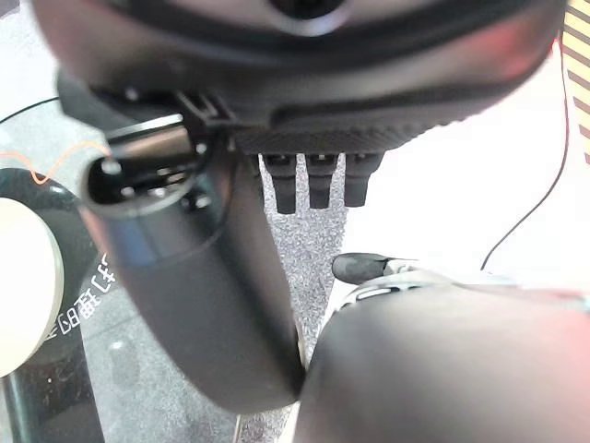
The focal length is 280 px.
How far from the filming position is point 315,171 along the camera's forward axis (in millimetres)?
123

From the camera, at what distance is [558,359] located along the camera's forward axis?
0.06m

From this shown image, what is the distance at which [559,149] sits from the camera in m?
0.54

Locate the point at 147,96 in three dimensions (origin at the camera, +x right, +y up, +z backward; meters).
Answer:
(-0.026, 0.024, -0.049)

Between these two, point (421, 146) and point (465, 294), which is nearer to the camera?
point (465, 294)

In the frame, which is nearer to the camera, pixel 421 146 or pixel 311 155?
pixel 311 155

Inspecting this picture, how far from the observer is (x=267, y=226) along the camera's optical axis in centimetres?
7.3

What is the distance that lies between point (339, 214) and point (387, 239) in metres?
0.11

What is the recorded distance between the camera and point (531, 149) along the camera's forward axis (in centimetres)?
54.8

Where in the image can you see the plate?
(23, 278)

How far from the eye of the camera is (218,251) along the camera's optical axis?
5.4 cm

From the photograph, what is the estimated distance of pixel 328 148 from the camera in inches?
3.12

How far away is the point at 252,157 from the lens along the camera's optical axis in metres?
0.09

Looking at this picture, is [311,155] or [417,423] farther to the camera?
[311,155]

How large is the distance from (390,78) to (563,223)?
0.66 metres

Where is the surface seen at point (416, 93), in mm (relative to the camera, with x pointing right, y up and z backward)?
(22, 24, -50)

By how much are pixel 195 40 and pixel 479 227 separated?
62.9 cm

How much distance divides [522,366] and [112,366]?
2.571ft
